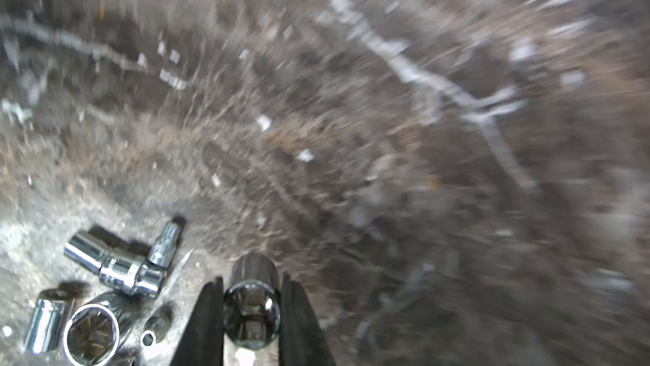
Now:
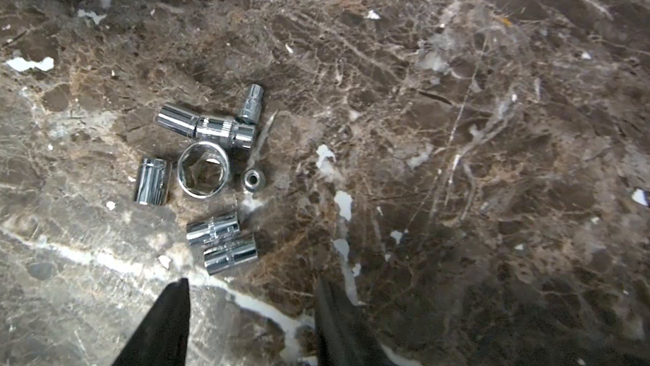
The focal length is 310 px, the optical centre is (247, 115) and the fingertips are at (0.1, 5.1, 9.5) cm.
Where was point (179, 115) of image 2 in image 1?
[87, 248]
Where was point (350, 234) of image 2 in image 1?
out of view
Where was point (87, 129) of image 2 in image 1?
out of view
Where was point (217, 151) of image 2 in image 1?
[109, 316]
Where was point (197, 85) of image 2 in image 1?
[116, 207]
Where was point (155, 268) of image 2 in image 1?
out of view
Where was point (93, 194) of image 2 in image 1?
out of view
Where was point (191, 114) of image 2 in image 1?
[101, 249]
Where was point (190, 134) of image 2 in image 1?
[95, 272]
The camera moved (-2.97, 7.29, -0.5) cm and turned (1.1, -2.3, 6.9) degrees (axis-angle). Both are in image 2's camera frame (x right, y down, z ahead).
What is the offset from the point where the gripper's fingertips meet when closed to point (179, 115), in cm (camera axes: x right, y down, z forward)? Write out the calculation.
Match in image 1: (87, 248)
Lens distortion: small
Corrected for the turn = (87, 248) rotated by (-1.1, 2.3, -6.9) degrees = (118, 270)
Shift in y = 270 - 115 = 155 px
Pixels from centre = 270 - 115 = 155 px
Depth = (focal length · move down - pixels from centre · move ahead) / shift = (310 · 7.29 - 155 · (-0.5)) / 155 = (2259.9 - (-77.5)) / 155 = 2337.4 / 155 = 15.1 cm
Right of the camera = (x - centre x) · depth / focal length = (179 - 247) · 15.1 / 310 = -3.3 cm
Down from the camera = (y - centre y) · depth / focal length = (115 - 115) · 15.1 / 310 = 0.0 cm
From the fingertips = (right, down, depth) - fingertips = (-3.3, 0.0, 15.1) - (0.1, 5.1, 9.5) = (-3.4, -5.1, 5.6) cm
Between the fingers? no
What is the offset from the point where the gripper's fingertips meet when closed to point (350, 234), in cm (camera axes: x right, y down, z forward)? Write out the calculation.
Match in image 1: out of view, so can't triangulate
Depth ≈ 15.1 cm
Right of the camera ≈ 5.0 cm
Down from the camera ≈ 5.4 cm
From the fingertips = (right, down, depth) - fingertips = (5.0, 5.4, 15.1) - (0.1, 5.1, 9.5) = (4.9, 0.3, 5.6) cm
Between the fingers? no
